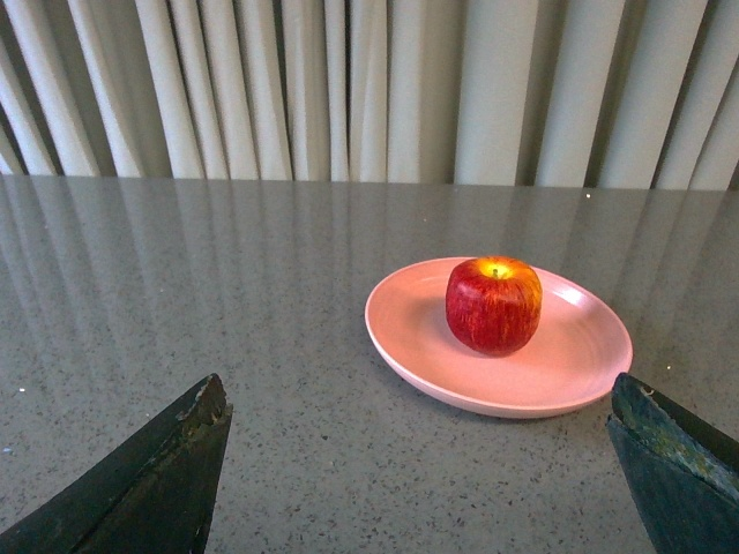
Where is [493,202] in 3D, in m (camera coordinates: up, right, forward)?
(0.118, 0.180, 0.668)

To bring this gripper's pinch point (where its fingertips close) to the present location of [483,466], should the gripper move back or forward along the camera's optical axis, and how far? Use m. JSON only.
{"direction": "forward", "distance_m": 0.165}

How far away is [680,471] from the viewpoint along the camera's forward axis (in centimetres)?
7.8

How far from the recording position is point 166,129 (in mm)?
700

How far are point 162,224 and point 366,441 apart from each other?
427 millimetres

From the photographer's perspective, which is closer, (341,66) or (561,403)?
(561,403)

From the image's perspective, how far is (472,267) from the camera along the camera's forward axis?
33.6cm

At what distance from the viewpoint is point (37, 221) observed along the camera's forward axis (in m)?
0.58

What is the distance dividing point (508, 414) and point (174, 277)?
342 mm

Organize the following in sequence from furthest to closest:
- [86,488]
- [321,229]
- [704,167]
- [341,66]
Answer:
1. [704,167]
2. [341,66]
3. [321,229]
4. [86,488]

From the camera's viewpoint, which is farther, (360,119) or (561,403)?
(360,119)

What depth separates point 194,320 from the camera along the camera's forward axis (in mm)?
394

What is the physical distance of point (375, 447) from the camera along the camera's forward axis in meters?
0.28

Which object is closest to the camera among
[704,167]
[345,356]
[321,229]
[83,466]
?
[83,466]

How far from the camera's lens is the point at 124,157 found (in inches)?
28.58

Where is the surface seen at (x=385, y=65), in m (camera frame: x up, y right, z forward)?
(0.306, 0.022, 0.642)

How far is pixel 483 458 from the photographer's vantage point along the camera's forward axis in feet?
0.89

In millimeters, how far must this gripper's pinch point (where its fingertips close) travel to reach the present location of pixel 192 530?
51

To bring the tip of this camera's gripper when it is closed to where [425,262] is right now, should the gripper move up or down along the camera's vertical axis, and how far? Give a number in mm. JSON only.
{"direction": "up", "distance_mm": 41}

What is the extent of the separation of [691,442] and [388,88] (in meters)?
0.66

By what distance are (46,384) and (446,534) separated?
0.29 metres

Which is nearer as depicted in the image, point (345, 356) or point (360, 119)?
point (345, 356)

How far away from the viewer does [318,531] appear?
231 mm

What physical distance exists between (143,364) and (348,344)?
154 millimetres

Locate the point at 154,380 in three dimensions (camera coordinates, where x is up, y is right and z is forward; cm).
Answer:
(-6.9, -15.3, 32.7)

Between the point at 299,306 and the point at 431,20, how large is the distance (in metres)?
0.46

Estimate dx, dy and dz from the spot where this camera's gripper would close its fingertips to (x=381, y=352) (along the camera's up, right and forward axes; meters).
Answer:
(-0.026, -0.001, 0.214)
